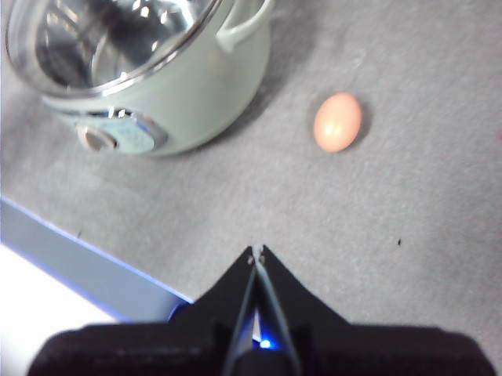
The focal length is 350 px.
Q1. To bring the egg at <337, 124> into the middle of the view after focusing on the lid at <72, 47>, should I tell the operator to pan right or left?
(A) left
(B) right
A1. (B) right

Q2. Suppose a pointer is wrongly resting on the lid at <72, 47> instead of the egg at <337, 124>. To fix it, should it slide right or left in the picture?
(A) right
(B) left
A2. (A) right

Q3. With y measured upward from the image's bottom edge, is the y of the lid at <72, 47> greater than the y of the egg at <337, 124>?
(A) yes
(B) no
A3. (A) yes

